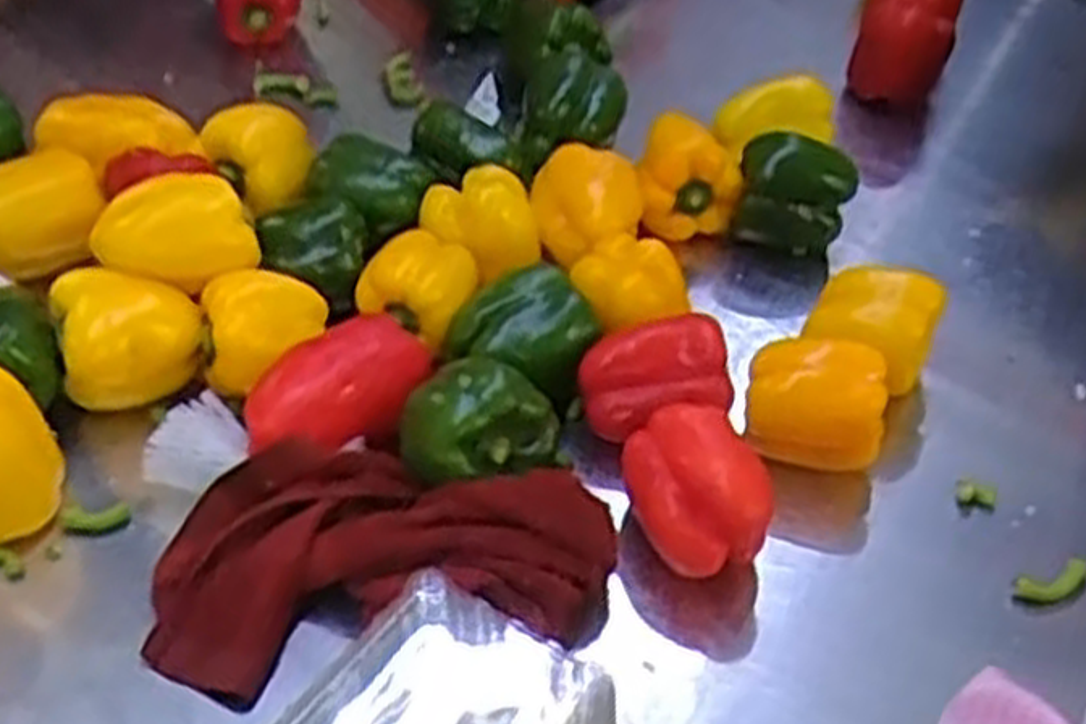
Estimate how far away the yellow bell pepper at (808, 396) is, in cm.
79.7
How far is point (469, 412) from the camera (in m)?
0.697
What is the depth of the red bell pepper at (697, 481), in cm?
73.5
